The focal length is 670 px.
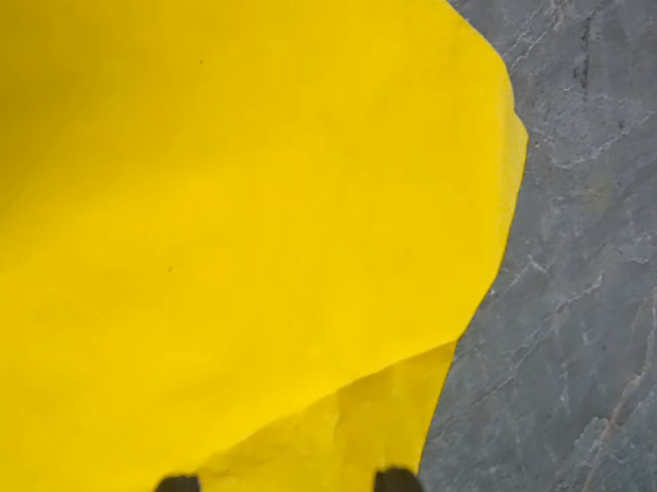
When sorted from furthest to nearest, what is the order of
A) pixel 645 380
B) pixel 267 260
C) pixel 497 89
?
pixel 645 380 > pixel 497 89 > pixel 267 260

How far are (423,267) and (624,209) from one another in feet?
0.461

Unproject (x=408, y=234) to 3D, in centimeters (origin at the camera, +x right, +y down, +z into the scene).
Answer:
(2.8, -0.6, 24.1)

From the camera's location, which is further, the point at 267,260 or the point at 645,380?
the point at 645,380

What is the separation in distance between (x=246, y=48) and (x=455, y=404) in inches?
6.18

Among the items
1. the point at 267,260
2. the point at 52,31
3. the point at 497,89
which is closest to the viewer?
the point at 52,31

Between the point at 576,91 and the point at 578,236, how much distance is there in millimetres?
60

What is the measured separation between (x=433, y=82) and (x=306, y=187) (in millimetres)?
63

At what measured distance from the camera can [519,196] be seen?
0.938 ft

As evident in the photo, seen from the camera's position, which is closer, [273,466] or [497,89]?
[273,466]

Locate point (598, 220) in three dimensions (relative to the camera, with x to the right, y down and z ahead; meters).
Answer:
(0.123, -0.014, 0.321)

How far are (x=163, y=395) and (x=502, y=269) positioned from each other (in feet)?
0.495

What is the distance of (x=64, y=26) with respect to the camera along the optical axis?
0.162 metres

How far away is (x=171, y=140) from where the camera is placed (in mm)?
184

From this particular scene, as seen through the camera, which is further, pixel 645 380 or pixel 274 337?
pixel 645 380

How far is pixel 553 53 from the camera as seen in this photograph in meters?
0.287

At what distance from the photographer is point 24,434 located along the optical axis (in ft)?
0.571

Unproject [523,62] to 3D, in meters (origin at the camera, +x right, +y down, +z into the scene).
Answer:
(0.080, -0.072, 0.276)

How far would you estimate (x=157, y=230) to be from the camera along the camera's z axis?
7.34 inches

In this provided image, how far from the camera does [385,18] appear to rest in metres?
0.224

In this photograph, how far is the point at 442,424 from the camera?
0.275m

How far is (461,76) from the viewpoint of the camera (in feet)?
0.795

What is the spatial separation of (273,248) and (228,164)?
30mm
